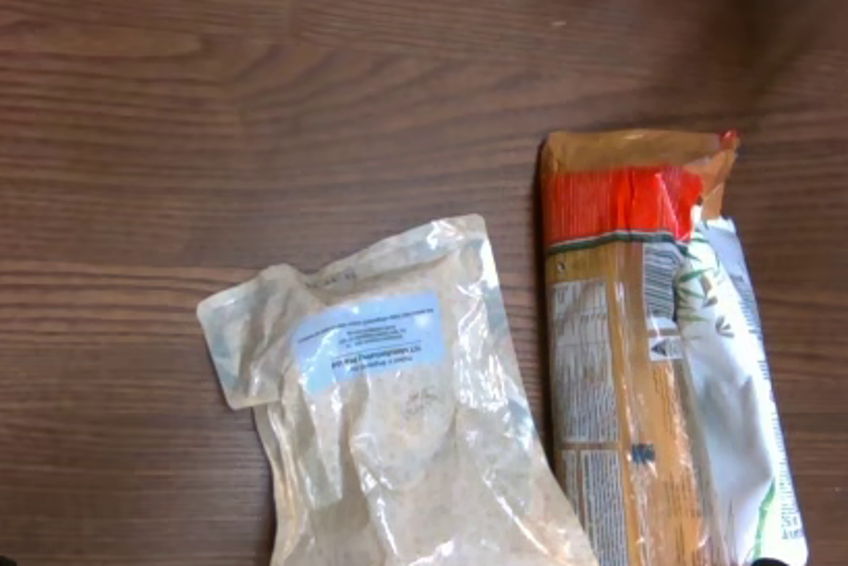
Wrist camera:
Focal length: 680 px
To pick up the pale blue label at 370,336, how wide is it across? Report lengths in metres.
0.031 m
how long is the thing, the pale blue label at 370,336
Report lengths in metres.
0.073 m
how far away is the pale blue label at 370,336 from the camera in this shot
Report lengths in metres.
0.308 m
